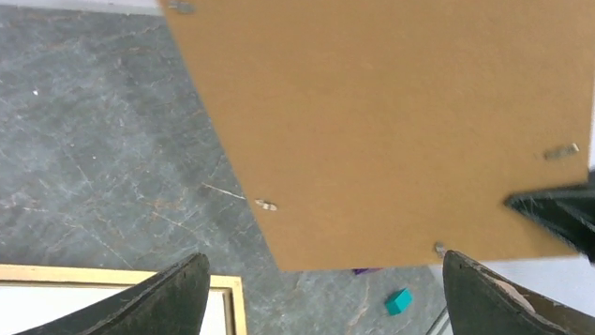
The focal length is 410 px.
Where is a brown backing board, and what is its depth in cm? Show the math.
Location: (394, 94)
Edges: (215, 126), (590, 126)
Apparent span = 590 - 215 = 375 px
Real span: about 30.0 cm
Distance = focal length * real span / apparent span = 410 * 30.0 / 375 = 32.8 cm
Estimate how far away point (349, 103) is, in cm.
32.0
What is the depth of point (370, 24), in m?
0.28
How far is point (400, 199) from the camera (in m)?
0.37
